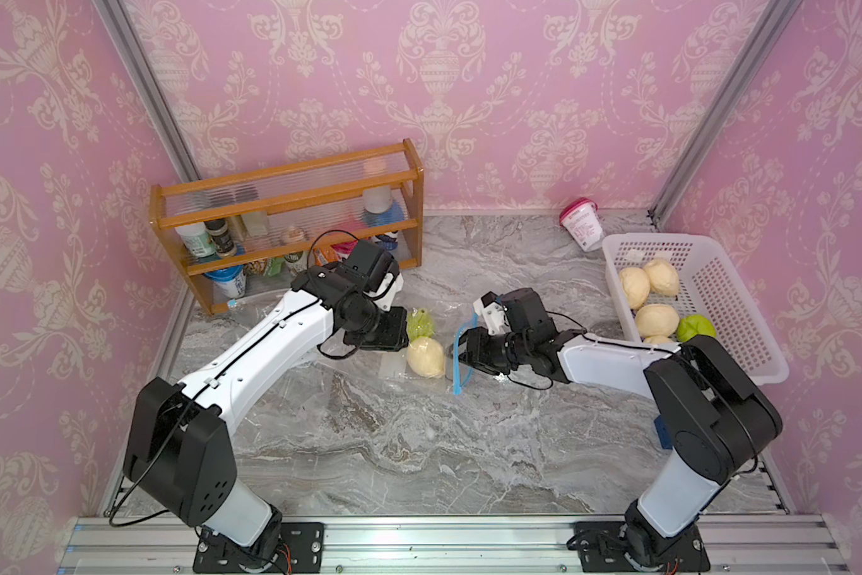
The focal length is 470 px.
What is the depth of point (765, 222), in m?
0.905
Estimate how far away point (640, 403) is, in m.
0.906
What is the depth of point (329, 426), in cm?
88.0
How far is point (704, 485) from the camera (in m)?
0.518
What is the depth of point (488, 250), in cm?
114.9
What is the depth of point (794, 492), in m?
0.833
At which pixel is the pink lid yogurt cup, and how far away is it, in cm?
(579, 215), 113.4 cm
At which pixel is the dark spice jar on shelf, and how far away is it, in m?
(218, 227), 0.883 m
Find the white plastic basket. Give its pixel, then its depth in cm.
(709, 287), 102.9 cm
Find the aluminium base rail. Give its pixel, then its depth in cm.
(520, 559), 75.0 cm
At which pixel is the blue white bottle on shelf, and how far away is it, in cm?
(380, 209), 101.8 cm
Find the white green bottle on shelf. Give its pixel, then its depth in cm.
(195, 238), 90.4 cm
